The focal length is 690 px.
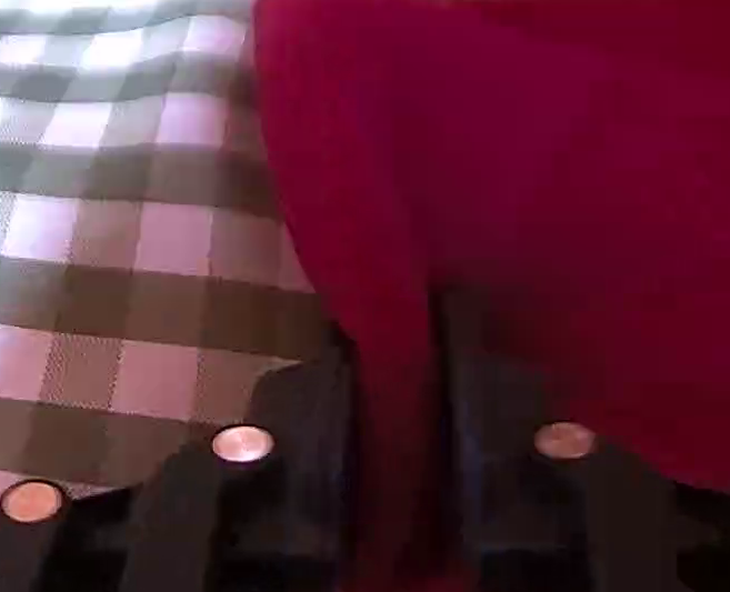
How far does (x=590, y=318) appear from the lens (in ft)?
0.43

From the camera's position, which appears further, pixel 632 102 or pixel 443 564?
pixel 632 102

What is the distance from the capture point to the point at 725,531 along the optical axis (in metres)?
0.07

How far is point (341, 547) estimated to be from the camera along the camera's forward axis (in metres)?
0.07

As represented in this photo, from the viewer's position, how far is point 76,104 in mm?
147

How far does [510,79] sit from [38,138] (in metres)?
0.11

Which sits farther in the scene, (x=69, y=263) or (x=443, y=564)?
(x=69, y=263)

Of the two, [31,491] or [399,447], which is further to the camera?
[399,447]

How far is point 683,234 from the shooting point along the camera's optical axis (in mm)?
140

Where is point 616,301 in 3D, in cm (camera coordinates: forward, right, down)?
(13.4, 5.1, 0.3)

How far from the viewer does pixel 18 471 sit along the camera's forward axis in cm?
10.8

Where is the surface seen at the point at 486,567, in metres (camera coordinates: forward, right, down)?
(0.072, 0.013, 0.031)

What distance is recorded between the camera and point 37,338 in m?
0.12

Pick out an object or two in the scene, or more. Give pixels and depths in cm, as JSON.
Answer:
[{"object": "dark red garment", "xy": [725, 204], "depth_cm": 14.3}]

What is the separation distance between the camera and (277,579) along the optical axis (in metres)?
0.07

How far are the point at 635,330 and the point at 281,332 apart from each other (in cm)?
7.0

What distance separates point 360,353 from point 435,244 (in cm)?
3.8

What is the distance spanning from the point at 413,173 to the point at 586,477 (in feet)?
0.25
